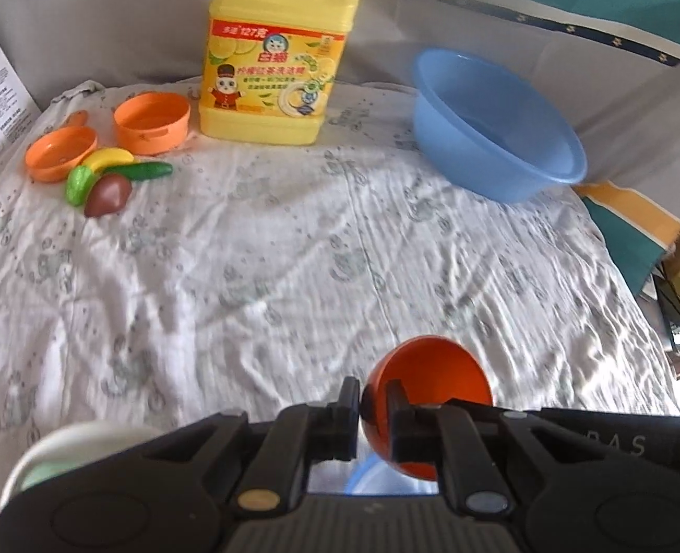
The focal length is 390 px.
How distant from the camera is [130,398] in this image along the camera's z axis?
0.234 meters

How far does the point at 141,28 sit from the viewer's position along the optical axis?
418 mm

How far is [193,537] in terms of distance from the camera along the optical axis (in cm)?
4.7

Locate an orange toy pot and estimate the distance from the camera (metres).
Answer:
[152,120], 0.407 metres

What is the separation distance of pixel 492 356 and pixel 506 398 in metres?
0.042

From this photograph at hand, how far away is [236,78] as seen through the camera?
36.6 centimetres

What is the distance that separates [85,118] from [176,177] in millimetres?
191

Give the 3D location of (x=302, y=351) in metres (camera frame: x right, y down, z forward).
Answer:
(-0.028, 0.057, 0.290)

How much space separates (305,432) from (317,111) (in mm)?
401

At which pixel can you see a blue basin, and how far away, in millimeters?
(499,126), 565 millimeters

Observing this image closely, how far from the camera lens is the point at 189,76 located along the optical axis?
49.2 cm

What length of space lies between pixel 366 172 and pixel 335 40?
0.156 m

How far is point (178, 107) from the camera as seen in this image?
406 mm

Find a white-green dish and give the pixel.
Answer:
[50,461]

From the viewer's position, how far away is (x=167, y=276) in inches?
11.73

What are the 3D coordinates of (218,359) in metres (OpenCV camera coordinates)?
(-0.089, 0.059, 0.268)

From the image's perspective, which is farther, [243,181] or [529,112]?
[529,112]

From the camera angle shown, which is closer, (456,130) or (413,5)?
(456,130)

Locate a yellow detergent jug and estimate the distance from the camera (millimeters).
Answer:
[274, 68], 363 millimeters

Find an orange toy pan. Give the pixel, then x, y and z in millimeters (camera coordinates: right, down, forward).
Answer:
[58,154], at (-331, -144, 349)

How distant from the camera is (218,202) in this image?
0.359 metres

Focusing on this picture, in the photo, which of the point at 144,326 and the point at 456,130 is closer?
the point at 144,326

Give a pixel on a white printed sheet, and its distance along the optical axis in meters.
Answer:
[274,272], 0.330 meters
